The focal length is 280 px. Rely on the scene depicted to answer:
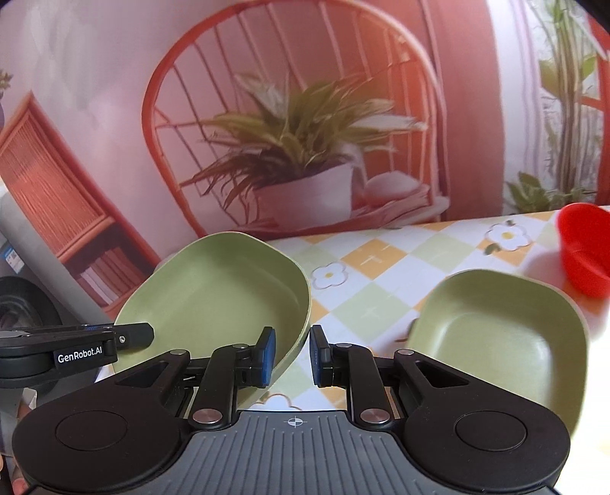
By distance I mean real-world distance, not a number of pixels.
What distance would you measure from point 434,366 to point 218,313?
149mm

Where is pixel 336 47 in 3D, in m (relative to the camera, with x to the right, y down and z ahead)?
(0.054, -0.261, 0.264)

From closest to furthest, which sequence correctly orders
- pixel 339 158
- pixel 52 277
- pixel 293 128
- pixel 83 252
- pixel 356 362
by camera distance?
1. pixel 356 362
2. pixel 293 128
3. pixel 339 158
4. pixel 83 252
5. pixel 52 277

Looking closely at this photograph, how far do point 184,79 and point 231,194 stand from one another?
19.0 centimetres

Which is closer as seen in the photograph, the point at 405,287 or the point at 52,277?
the point at 405,287

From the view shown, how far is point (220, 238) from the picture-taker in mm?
209

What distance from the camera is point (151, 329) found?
0.596 ft

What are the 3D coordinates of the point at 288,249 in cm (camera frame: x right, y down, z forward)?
(-0.4, -2.3, 39.5)

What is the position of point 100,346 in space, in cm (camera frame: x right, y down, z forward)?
(-11.4, 4.8, 13.7)

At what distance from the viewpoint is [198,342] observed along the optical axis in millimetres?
180

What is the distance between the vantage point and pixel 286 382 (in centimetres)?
24.2

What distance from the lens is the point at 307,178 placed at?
0.389 meters

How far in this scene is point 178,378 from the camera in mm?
75

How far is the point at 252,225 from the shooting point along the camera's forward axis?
1.515ft

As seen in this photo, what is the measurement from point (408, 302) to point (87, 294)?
2.135ft

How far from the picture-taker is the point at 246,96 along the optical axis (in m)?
0.309

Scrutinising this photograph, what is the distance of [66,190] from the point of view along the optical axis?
0.393 m

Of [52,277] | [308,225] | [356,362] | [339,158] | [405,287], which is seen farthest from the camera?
[52,277]

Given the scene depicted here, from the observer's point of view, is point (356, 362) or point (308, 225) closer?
point (356, 362)

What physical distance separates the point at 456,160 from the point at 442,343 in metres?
0.317

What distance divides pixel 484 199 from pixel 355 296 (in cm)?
32.7

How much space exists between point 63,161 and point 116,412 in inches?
20.24

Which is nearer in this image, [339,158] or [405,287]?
[405,287]
